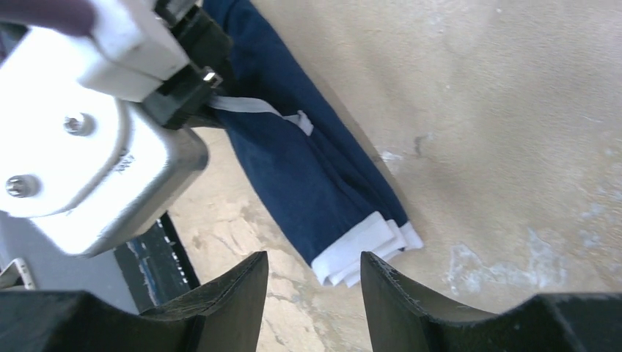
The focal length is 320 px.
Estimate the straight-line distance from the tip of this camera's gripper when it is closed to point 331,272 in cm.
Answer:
5.8

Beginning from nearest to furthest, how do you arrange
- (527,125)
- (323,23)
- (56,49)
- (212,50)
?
(56,49), (212,50), (527,125), (323,23)

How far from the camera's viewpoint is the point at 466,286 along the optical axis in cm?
18.7

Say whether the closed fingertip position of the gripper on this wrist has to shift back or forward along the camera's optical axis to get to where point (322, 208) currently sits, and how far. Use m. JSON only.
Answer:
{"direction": "forward", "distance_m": 0.050}

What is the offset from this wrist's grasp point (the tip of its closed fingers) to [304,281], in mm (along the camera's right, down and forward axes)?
(-7, 44, 105)

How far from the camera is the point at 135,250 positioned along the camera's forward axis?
36.5cm

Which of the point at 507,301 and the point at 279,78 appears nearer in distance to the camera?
the point at 507,301

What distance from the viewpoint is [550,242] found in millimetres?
161

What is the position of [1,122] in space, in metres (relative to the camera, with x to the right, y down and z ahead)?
(-0.072, -0.013, 0.072)

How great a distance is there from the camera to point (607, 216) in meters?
0.148

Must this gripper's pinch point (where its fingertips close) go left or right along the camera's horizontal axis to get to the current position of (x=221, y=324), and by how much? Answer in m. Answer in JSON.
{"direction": "left", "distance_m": 0.019}

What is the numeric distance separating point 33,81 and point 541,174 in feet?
0.649

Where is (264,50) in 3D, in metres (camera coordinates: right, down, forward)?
(-0.035, -0.087, 0.214)

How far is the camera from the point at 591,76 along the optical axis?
14.2cm

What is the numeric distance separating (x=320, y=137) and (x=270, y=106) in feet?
0.118

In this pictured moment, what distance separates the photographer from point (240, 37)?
222mm

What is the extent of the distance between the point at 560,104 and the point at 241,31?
0.194 meters

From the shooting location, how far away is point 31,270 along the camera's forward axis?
54.9cm

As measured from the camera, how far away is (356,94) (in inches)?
7.89

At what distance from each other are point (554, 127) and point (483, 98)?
0.035 metres

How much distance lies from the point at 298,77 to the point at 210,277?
8.50 inches

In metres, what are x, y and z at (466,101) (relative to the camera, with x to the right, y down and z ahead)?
(0.080, -0.042, 0.170)

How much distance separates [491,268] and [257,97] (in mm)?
179

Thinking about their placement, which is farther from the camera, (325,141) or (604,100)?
(325,141)

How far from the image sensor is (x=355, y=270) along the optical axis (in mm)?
197

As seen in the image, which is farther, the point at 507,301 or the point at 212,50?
the point at 507,301

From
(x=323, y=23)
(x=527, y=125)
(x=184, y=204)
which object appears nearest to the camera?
(x=527, y=125)
